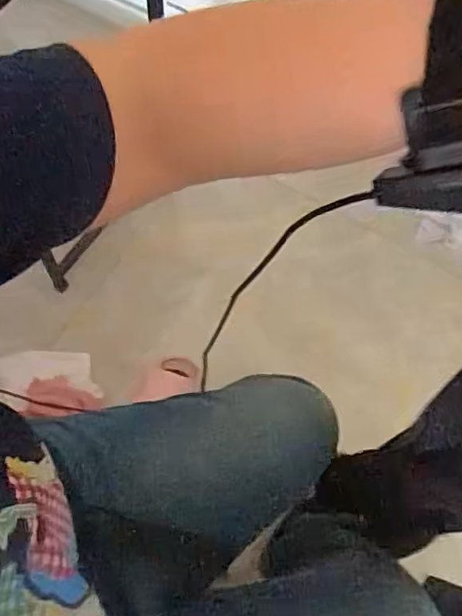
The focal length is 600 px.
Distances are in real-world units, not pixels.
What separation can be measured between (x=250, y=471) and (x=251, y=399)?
0.309 ft

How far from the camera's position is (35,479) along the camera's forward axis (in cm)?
32.0

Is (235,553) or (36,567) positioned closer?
(36,567)

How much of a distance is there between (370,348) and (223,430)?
2.166 feet

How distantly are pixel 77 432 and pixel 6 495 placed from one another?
35.3cm

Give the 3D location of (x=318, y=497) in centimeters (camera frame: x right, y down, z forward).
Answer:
(9.6, 21.1, 67.8)

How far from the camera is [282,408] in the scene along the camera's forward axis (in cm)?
74.0

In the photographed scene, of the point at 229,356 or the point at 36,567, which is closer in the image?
the point at 36,567

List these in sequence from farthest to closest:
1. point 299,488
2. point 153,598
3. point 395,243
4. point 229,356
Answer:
1. point 395,243
2. point 229,356
3. point 299,488
4. point 153,598

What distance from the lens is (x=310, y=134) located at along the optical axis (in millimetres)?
310

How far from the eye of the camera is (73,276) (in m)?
1.24

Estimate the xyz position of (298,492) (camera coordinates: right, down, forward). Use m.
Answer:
(0.075, 0.205, 0.679)

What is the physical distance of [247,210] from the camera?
1223 millimetres

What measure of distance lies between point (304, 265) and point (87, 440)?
86.7cm

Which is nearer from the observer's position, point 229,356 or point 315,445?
point 315,445

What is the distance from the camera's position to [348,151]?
0.32 m

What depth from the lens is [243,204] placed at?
1.22 m

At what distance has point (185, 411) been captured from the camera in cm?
70.2

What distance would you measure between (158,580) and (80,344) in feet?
2.43

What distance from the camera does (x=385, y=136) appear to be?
308mm

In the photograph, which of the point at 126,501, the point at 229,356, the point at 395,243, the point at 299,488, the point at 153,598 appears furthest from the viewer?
the point at 395,243

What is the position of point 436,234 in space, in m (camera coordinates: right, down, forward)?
(0.453, -0.164, 1.344)

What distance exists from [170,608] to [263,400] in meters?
0.27
